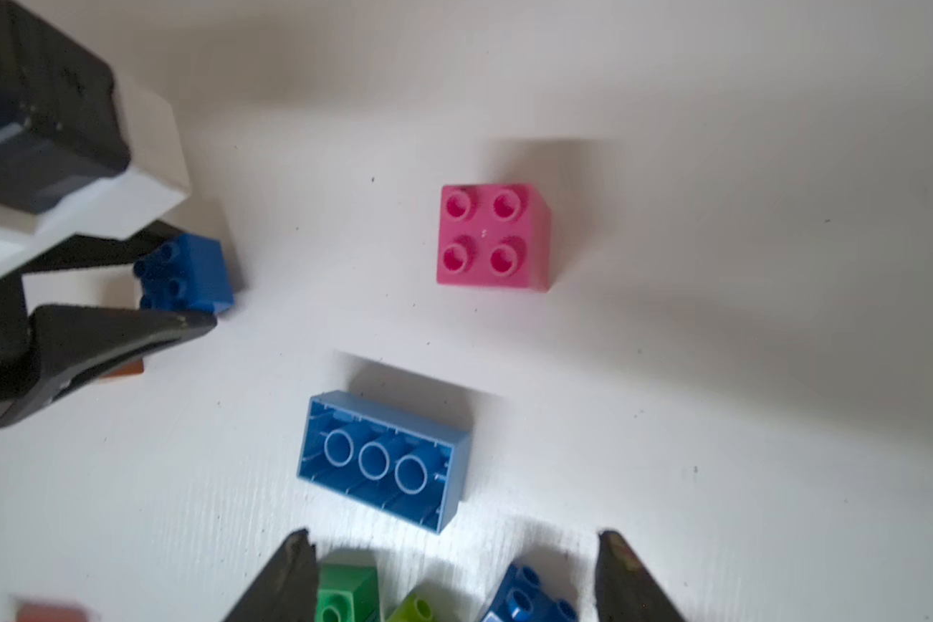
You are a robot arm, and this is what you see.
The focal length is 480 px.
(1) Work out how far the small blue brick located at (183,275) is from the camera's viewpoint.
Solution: 21.0 cm.
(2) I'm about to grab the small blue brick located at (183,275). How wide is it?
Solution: 3.8 cm.
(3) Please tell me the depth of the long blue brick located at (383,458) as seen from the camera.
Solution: 18.5 cm.
